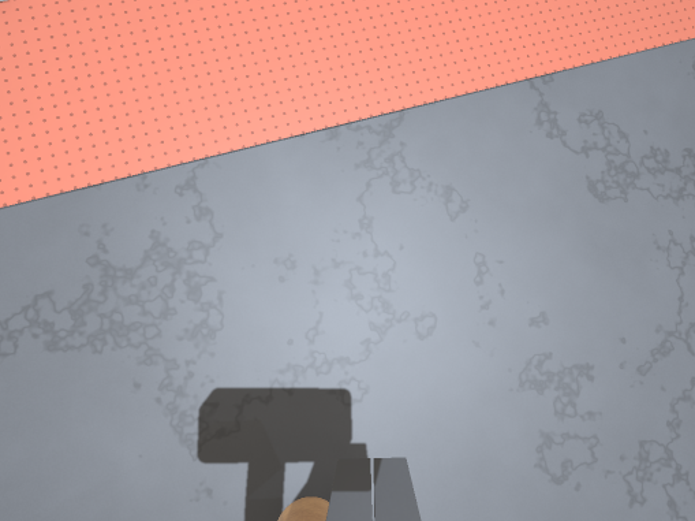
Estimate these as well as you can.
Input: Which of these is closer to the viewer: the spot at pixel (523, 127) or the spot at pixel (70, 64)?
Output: the spot at pixel (523, 127)
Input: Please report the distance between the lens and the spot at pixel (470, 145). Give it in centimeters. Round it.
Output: 22 cm
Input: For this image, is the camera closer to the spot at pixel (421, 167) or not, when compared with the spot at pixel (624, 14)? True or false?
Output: true
